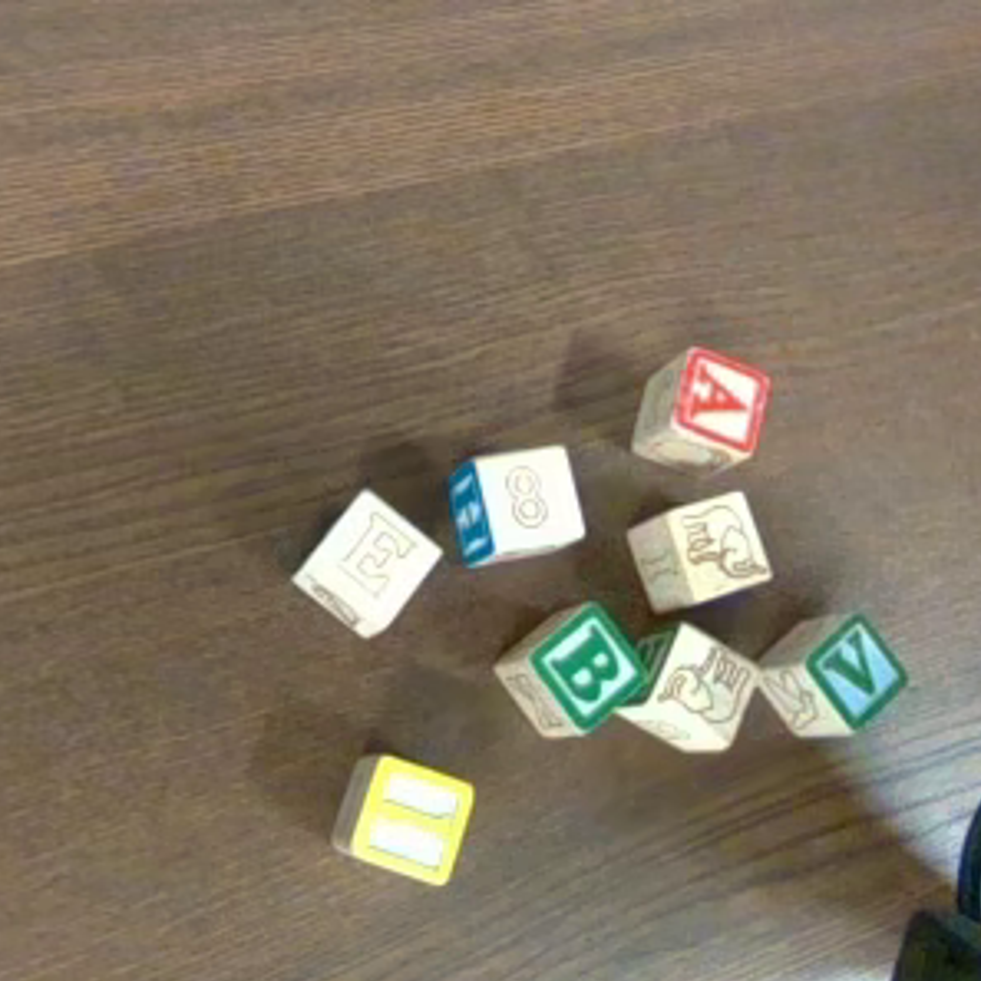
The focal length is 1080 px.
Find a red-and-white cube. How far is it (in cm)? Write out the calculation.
Position in the image: (705, 398)
Opposite edges: (644, 395), (762, 428)
Size in the image = sqrt((762 - 644)**2 + (428 - 395)**2) = 123 px
True size ~ 4.0 cm
Depth = focal length * true size / size in the image = 1080 * 4.0 / 123 = 35.1 cm
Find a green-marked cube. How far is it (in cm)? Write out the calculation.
Position in the image: (573, 672)
Opposite edges: (523, 712), (618, 635)
Size in the image = sqrt((618 - 523)**2 + (712 - 635)**2) = 122 px
True size ~ 3.8 cm
Depth = focal length * true size / size in the image = 1080 * 3.8 / 122 = 33.6 cm
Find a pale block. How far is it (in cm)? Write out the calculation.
Position in the image: (374, 559)
Opposite edges: (331, 613), (406, 520)
Size in the image = sqrt((406 - 331)**2 + (613 - 520)**2) = 119 px
True size ~ 3.5 cm
Depth = focal length * true size / size in the image = 1080 * 3.5 / 119 = 31.8 cm
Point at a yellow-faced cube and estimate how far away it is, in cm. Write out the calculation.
Position in the image: (411, 804)
Opposite edges: (348, 799), (460, 836)
Size in the image = sqrt((460 - 348)**2 + (836 - 799)**2) = 118 px
True size ~ 3.4 cm
Depth = focal length * true size / size in the image = 1080 * 3.4 / 118 = 31.1 cm
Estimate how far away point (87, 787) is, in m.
0.32
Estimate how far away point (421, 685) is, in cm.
34.5
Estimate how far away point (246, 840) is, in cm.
32.5
